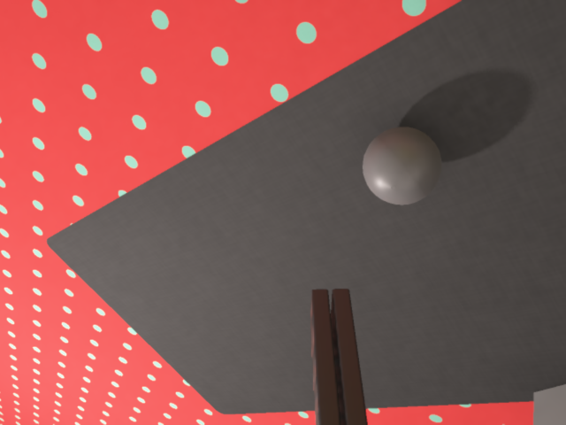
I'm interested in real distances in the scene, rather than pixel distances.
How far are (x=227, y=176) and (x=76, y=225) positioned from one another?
152 mm

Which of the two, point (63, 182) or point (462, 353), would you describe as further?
point (63, 182)

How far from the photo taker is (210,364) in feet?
1.354

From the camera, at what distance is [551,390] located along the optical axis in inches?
10.64

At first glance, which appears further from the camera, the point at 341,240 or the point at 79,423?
the point at 79,423

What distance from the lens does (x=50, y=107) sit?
29.3 cm

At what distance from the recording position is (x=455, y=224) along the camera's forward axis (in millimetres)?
231

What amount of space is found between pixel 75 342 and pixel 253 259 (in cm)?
28.2

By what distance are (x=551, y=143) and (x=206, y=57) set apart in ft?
0.502

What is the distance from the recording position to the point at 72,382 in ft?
1.867

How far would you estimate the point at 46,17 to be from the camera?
0.828 ft

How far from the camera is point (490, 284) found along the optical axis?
24.5cm

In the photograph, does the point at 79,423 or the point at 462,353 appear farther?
the point at 79,423

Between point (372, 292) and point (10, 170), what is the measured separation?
0.863ft

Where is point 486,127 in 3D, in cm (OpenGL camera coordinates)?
(8.3, 3.5, -19.6)

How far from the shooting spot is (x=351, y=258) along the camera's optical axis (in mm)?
272

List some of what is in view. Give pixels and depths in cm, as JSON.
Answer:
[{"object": "ball", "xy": [401, 166], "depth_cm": 18.8}]

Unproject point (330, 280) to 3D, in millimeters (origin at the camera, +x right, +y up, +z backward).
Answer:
(28, -40, -290)
